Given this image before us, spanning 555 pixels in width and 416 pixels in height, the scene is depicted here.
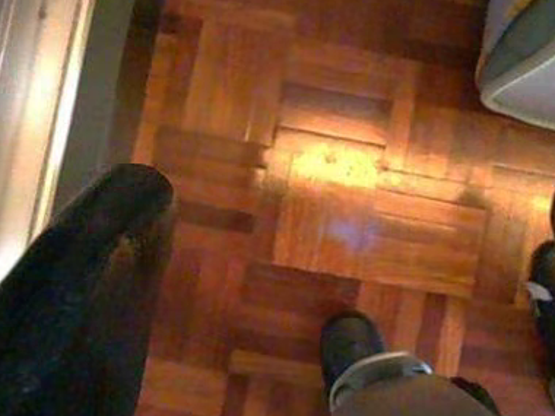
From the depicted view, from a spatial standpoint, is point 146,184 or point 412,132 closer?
point 146,184

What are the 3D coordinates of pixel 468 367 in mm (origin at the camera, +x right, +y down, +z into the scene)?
(212, 178, 655)

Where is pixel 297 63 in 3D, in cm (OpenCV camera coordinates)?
(2.2, -16.5, 66.1)

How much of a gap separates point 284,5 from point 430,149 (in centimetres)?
23.5

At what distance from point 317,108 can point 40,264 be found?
1.987 ft

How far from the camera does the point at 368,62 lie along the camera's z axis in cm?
65.5

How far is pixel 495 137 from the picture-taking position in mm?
649

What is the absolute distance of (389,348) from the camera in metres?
0.659

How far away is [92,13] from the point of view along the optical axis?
0.569 m

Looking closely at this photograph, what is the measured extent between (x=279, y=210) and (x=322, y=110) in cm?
12.3

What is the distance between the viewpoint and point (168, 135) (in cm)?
67.0

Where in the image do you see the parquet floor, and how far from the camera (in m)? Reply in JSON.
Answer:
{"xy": [336, 193], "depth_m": 0.659}

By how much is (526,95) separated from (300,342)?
1.157 ft

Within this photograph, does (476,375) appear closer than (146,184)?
No

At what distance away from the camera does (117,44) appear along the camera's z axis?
1.906 ft

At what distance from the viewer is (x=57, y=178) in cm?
56.9

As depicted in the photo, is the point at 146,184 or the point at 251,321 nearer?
the point at 146,184

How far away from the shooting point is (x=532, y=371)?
652 millimetres
